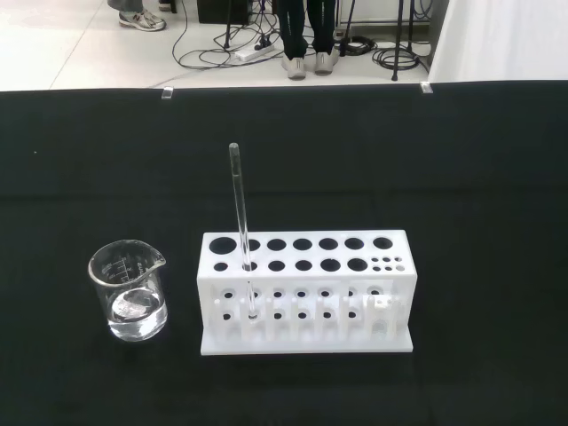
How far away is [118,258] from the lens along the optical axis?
595 millimetres

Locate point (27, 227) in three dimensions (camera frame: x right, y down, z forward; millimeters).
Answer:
(-355, 19, 749)

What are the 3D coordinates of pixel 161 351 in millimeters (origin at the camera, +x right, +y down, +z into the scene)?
(-136, 150, 595)

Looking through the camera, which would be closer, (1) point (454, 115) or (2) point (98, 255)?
(2) point (98, 255)

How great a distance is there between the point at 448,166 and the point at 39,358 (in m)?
0.63

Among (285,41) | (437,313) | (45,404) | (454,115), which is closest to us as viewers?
(45,404)

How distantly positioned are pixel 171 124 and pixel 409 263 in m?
0.55

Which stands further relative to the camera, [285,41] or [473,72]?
[285,41]

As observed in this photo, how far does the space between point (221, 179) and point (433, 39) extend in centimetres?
224.7

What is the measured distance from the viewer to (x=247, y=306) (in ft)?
1.87

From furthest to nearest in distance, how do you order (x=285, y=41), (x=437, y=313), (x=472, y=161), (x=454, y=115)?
(x=285, y=41) → (x=454, y=115) → (x=472, y=161) → (x=437, y=313)

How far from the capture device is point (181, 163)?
0.86 m

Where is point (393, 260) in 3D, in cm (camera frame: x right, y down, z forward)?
(11.3, 4.9, 57.5)

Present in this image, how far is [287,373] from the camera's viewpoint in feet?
1.88

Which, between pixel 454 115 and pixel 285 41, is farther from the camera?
pixel 285 41

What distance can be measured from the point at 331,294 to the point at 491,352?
188 mm

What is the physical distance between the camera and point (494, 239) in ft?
2.40

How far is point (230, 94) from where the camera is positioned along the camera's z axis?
104.1 cm

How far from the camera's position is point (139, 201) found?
2.603ft

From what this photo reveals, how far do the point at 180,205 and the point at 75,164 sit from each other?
0.21 meters

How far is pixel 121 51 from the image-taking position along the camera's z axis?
2.93m

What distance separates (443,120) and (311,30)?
2130mm

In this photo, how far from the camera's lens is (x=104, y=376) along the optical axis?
570 mm
